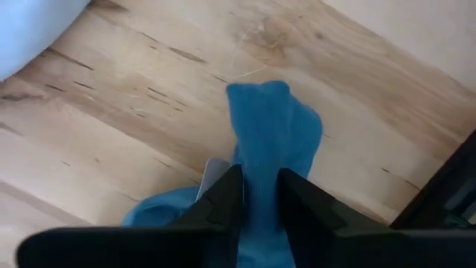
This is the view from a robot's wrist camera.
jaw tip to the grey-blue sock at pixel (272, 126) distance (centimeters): 2.3
